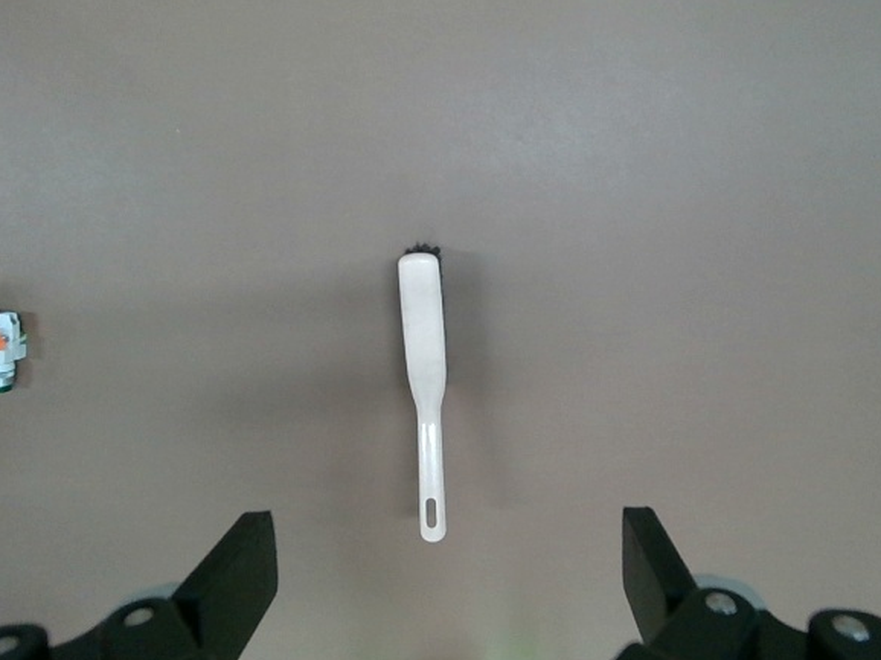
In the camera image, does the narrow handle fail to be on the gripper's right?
Yes.
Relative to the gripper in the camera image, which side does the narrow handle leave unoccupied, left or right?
Right.
